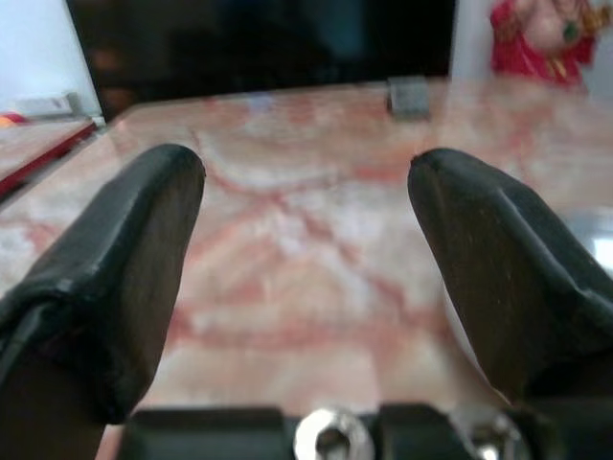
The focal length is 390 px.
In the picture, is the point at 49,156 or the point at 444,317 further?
the point at 49,156

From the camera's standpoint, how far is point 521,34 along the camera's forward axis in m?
1.033

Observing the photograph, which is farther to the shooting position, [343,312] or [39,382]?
[343,312]

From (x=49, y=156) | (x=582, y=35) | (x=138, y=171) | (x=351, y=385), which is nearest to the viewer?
(x=138, y=171)

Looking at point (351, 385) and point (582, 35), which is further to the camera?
point (582, 35)

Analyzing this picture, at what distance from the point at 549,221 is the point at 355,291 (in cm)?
19.1

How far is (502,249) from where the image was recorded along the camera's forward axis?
0.062m

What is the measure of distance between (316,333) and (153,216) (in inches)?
6.69

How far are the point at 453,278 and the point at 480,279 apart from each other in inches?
0.43

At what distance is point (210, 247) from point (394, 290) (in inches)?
5.83

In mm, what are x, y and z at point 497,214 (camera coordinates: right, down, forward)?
(32, -2, 64)

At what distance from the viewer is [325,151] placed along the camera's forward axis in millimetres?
490

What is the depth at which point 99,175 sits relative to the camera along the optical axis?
1.575ft

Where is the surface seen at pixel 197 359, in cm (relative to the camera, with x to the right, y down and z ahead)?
(-5.8, 7.5, 21.0)

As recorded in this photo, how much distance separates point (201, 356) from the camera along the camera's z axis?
21.1 cm

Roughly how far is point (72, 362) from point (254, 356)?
16.2cm

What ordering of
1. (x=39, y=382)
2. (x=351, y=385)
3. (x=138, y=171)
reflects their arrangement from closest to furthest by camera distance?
(x=39, y=382)
(x=138, y=171)
(x=351, y=385)

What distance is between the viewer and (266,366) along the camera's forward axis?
0.664 ft

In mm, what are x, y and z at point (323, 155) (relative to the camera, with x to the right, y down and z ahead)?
(24, -84, 476)

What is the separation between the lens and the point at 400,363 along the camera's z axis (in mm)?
197

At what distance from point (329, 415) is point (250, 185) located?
1.241ft

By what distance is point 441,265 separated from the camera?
8.7 cm

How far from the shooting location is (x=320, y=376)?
0.638ft
